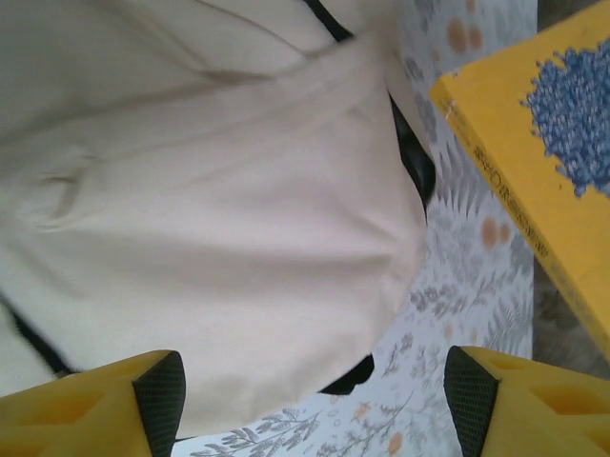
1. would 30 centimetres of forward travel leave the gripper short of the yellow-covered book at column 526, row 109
Nope
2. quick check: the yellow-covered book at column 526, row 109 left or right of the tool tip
right
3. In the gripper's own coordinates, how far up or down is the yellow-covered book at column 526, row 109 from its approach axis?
4.7 centimetres up
